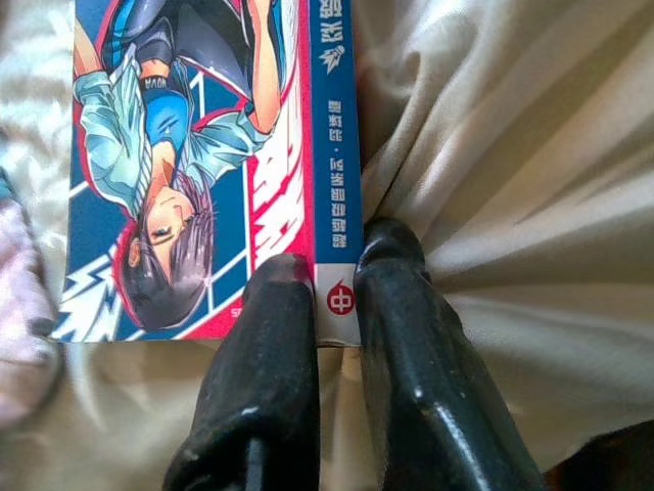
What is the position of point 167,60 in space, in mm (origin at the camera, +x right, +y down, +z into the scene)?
(-64, -74, 167)

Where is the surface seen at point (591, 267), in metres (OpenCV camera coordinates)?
(0.056, 0.005, 0.084)

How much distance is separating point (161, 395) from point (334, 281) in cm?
10.9

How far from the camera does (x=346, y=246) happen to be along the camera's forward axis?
93mm

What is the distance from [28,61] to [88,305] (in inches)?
7.18

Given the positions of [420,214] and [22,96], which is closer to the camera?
[420,214]

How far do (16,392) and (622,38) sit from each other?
0.251 metres

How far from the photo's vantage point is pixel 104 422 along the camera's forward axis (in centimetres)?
17.7

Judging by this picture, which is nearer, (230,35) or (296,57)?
(296,57)

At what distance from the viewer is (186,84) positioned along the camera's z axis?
159 mm

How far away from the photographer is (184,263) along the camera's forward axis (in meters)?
0.153

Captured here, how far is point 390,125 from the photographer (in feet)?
0.316

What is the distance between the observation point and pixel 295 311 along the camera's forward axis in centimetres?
6.8

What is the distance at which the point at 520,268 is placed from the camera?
0.089 metres

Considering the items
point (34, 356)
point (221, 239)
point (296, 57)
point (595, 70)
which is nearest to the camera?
point (595, 70)

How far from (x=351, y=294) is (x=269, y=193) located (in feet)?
0.169

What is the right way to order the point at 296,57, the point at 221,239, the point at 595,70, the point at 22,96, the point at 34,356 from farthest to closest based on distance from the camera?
1. the point at 22,96
2. the point at 34,356
3. the point at 221,239
4. the point at 296,57
5. the point at 595,70

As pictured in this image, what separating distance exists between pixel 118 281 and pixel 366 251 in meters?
0.125

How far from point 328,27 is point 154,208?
102mm

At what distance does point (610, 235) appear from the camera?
3.17 inches

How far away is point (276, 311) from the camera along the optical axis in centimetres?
6.8

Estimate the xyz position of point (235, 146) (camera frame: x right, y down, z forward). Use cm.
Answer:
(-3.1, -3.4, 14.3)

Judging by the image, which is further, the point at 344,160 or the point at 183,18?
the point at 183,18
